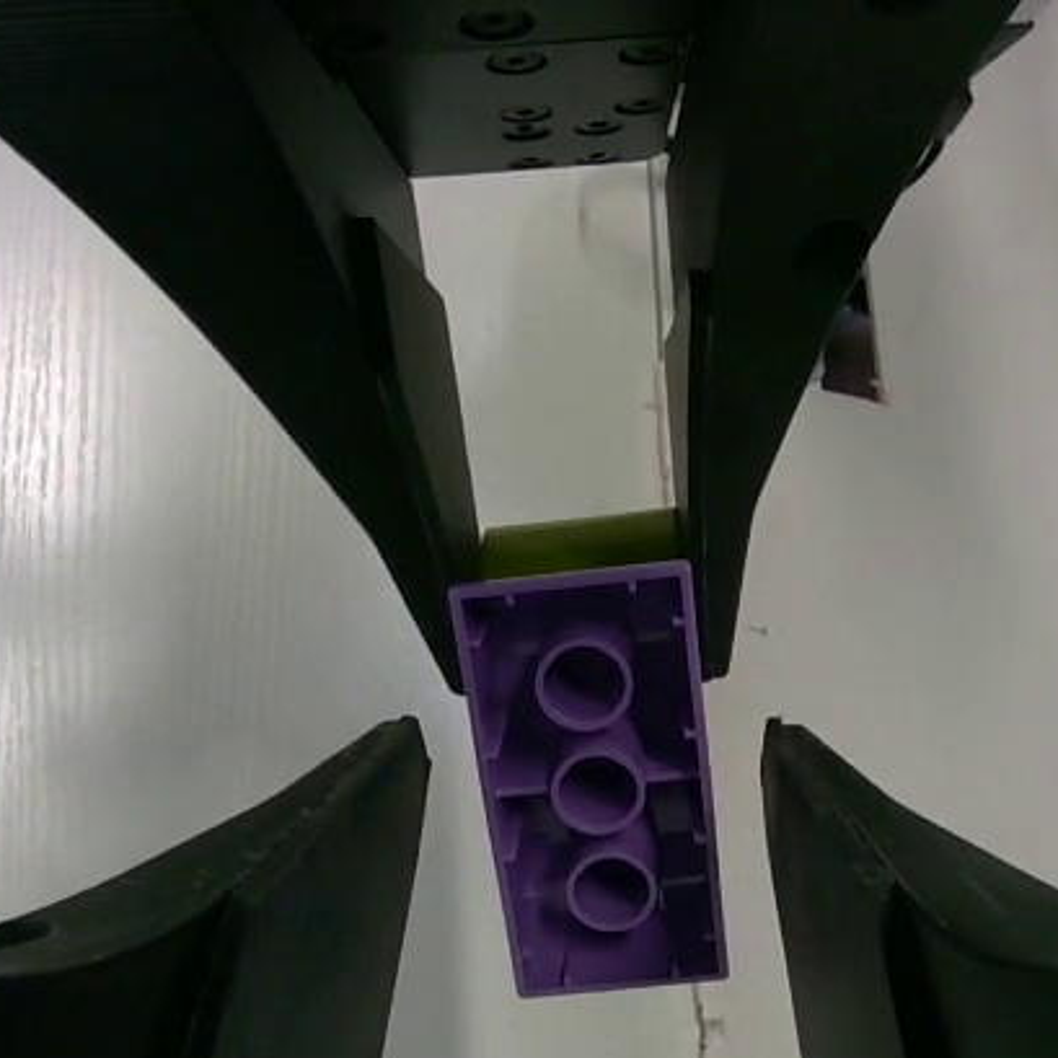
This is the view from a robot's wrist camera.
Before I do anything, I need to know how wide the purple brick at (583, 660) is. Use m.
0.031 m
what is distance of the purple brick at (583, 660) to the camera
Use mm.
144 mm
